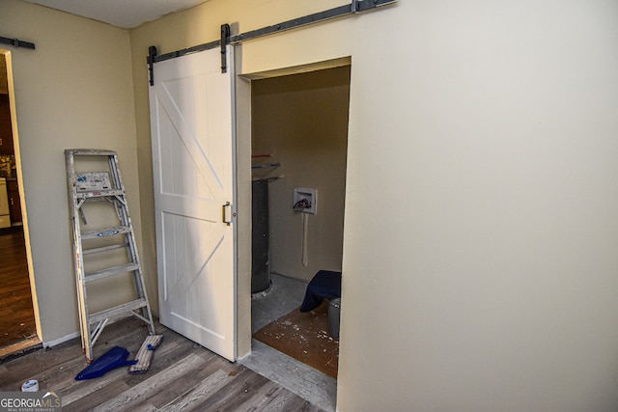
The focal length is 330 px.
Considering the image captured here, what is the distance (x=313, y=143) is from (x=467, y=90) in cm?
232

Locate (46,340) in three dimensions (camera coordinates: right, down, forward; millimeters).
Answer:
(-1926, 986, 2402)

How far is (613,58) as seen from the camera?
40.6 inches

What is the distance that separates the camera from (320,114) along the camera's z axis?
3.41 m

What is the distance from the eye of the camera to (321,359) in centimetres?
236

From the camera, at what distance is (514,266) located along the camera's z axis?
1.25 meters

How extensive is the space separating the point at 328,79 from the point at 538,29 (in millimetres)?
2363

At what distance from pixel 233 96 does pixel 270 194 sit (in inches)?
80.4

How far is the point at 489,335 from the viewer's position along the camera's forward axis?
4.39ft

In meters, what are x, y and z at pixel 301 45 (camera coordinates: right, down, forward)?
(-0.04, -0.82, 1.67)

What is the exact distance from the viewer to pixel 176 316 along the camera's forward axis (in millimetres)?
2623

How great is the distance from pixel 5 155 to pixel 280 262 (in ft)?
17.4

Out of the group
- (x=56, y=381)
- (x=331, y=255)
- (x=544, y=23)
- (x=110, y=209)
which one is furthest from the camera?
(x=331, y=255)

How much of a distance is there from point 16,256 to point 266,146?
353 cm

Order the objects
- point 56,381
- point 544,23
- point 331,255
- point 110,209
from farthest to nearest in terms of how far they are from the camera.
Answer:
1. point 331,255
2. point 110,209
3. point 56,381
4. point 544,23

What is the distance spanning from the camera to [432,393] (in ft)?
4.95

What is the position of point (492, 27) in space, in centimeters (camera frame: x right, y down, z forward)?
(67, -65, 120)

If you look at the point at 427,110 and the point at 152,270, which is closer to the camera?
the point at 427,110

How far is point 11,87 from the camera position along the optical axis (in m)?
2.12

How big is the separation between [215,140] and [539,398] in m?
2.06

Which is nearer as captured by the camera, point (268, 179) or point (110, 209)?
point (110, 209)

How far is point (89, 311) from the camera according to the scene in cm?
263
